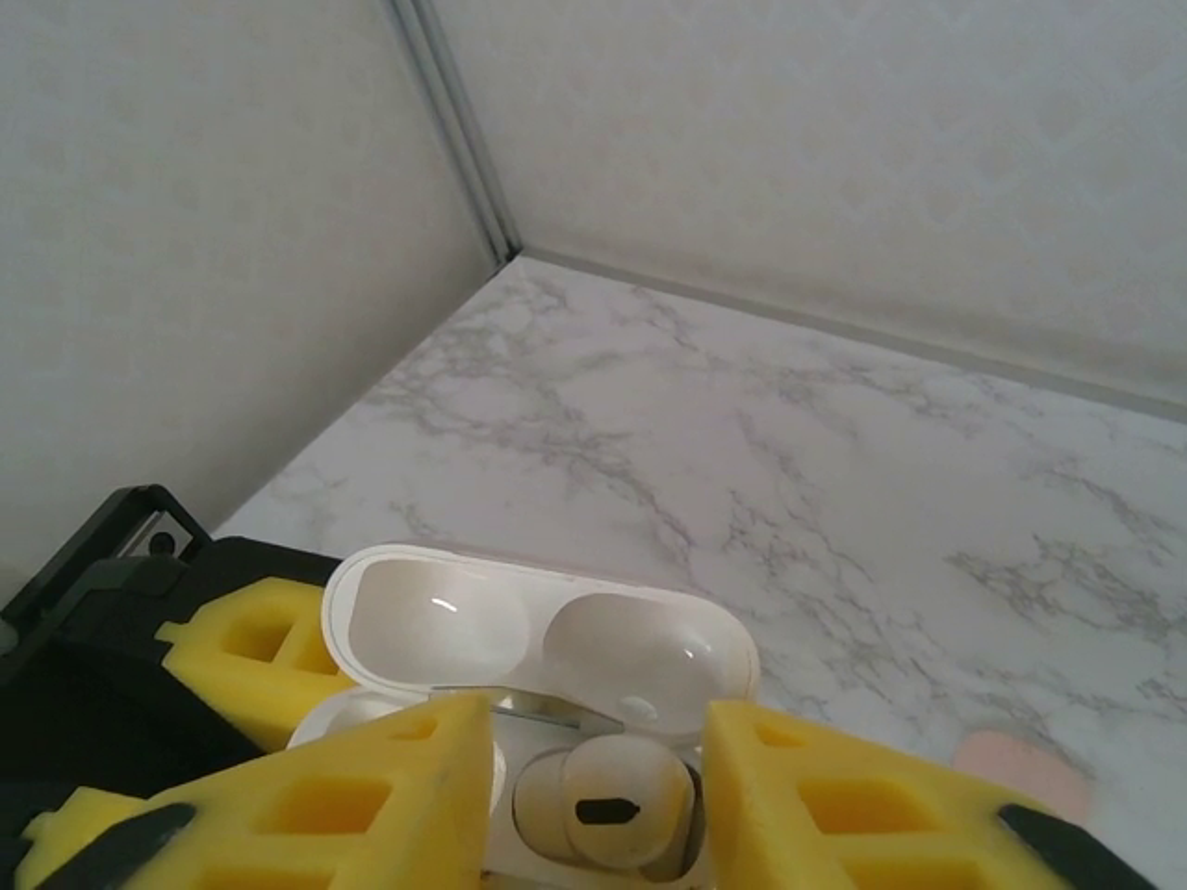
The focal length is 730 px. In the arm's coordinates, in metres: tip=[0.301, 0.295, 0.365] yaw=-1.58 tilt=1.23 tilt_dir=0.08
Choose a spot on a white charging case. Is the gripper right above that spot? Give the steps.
White charging case: pixel (421, 622)
Spot straight below the gripper: (604, 720)
Error right in the picture ≈ -0.025 m
Error up in the picture ≈ 0.014 m
Picture right, in the arm's axes = (cos(yaw), sin(yaw)) = (cos(-1.58), sin(-1.58)) = (-0.009, -1.000)
Picture up, in the arm's axes = (-sin(yaw), cos(yaw)) = (1.000, -0.009)
Move = error right · picture right + error up · picture up = -0.025 · (-0.009, -1.000) + 0.014 · (1.000, -0.009) = (0.014, 0.025) m
New position = tip + move = (0.301, 0.295) + (0.014, 0.025) = (0.315, 0.320) m
Distance to move = √(0.014² + 0.025²) = 0.029 m
Lined up (within 0.02 m)? 0.029 ≥ 0.02, so no
